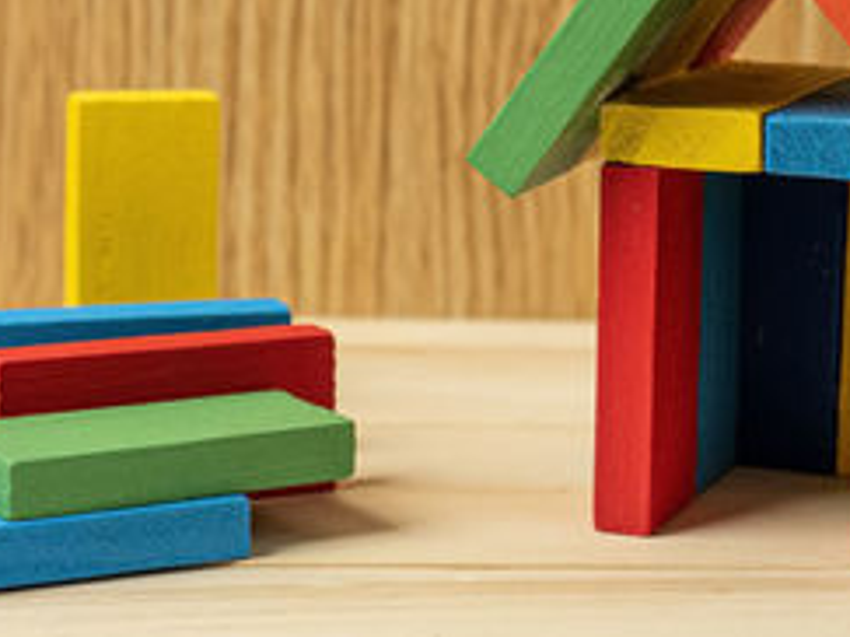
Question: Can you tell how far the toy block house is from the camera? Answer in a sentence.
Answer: Relative to the camera, the toy block house sits at a depth of 59.2 centimeters.

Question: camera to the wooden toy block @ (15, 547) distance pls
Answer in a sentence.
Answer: The wooden toy block @ (15, 547) appears at a camera distance of 53.2 centimeters.

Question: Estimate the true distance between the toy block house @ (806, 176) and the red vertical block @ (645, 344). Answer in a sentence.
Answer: From the toy block house @ (806, 176) to the red vertical block @ (645, 344) it is 5.0 centimeters.

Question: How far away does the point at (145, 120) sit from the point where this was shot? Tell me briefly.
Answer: The depth of the point at (145, 120) is 67.6 centimeters.

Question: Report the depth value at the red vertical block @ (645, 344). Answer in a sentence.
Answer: Seen from the camera, the red vertical block @ (645, 344) lies at a depth of 57.5 centimeters.

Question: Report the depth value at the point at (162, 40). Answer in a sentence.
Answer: The range from the camera to the point at (162, 40) is 76.5 centimeters.

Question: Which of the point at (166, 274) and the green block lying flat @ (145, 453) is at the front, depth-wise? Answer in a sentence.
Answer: Comparing how far the point at (166, 274) and the green block lying flat @ (145, 453) are from the camera, the nearer is the green block lying flat @ (145, 453).

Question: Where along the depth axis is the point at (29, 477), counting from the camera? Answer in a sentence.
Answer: Measured from the camera, the point at (29, 477) is 53.3 centimeters away.

